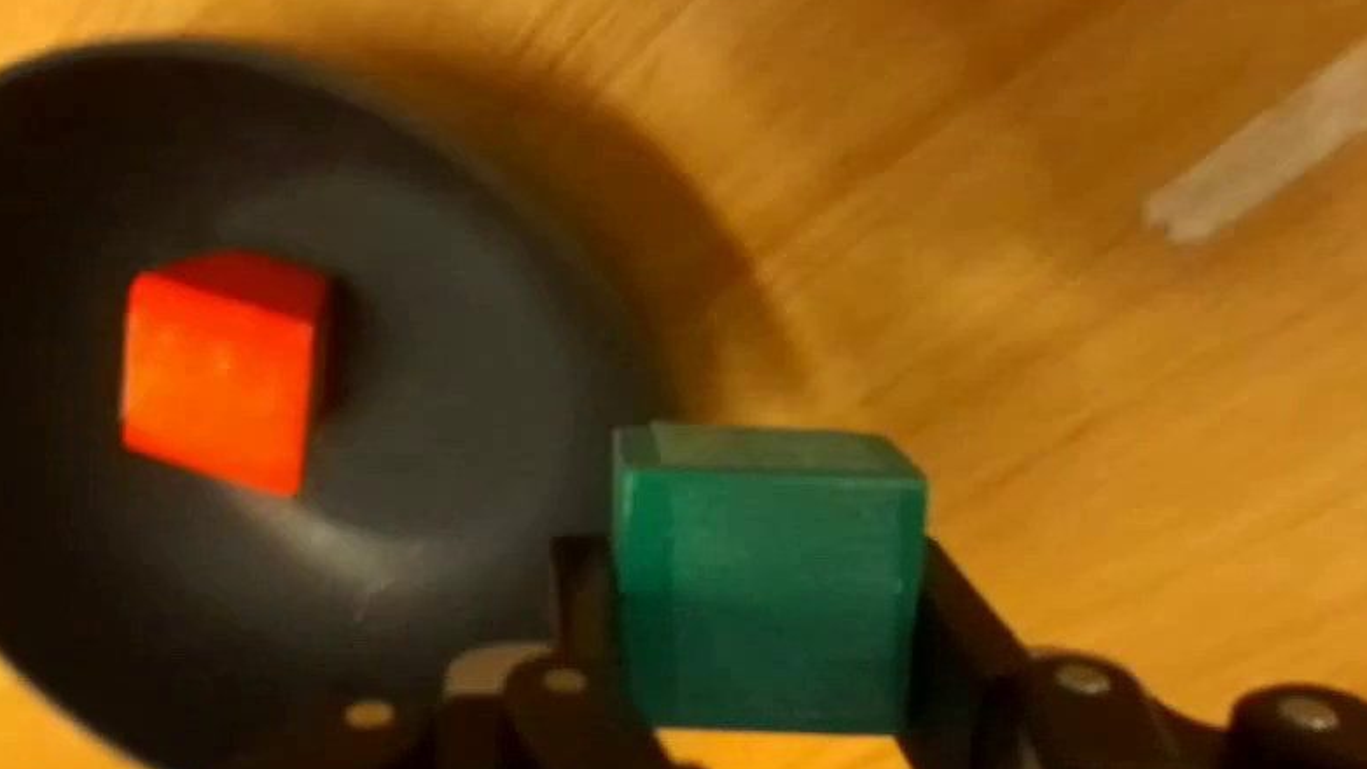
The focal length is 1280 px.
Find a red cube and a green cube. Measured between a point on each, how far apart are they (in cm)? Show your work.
Red cube: at (217, 383), depth: about 29.0 cm
Green cube: at (771, 556), depth: about 15.1 cm
Gap in the image plane: about 10.5 cm
Depth gap = 29.0 - 15.1 = 13.9 cm
Straight-line distance = sqrt(gap in the image plane^2 + depth gap^2) = sqrt(10.5^2 + 13.9^2) = 17.4 cm
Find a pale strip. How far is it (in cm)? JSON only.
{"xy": [1280, 137], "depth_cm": 22.8}
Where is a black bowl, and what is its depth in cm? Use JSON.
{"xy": [427, 394], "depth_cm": 30.6}
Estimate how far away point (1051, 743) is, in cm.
11.7
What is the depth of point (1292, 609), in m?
0.27
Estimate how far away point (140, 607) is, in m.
0.32
